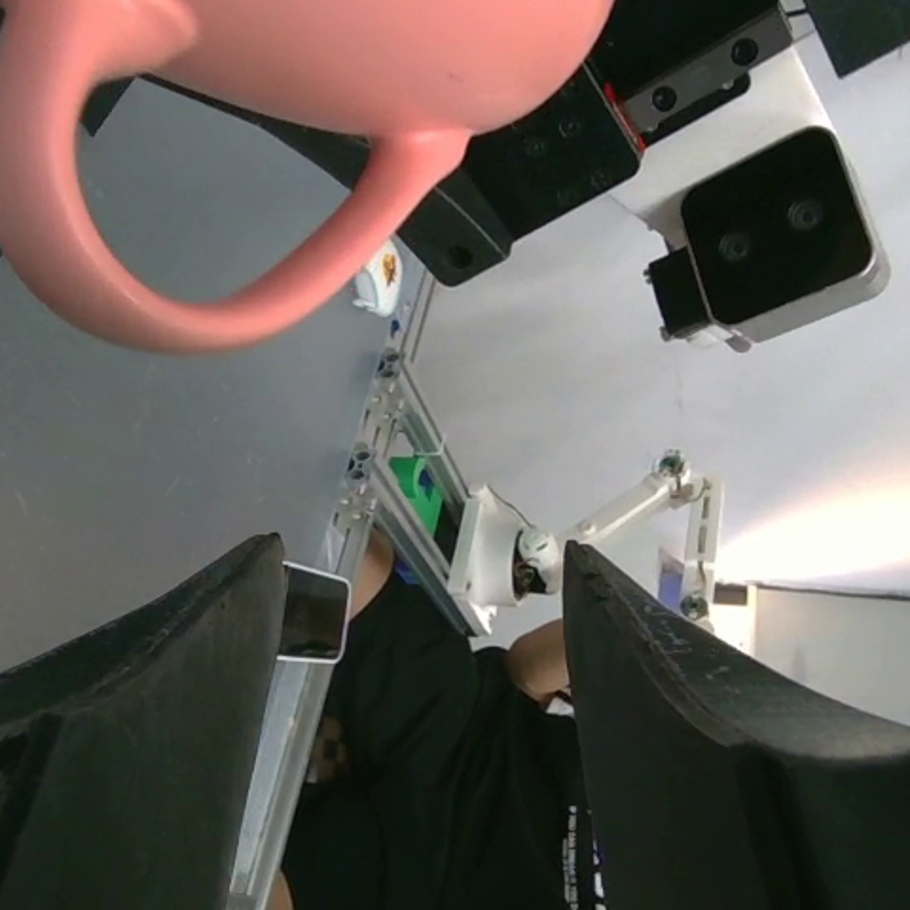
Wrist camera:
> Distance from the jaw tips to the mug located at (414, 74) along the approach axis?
29mm.
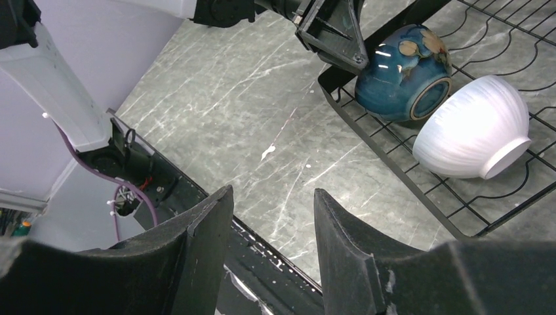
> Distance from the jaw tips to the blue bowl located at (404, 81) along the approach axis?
185mm.
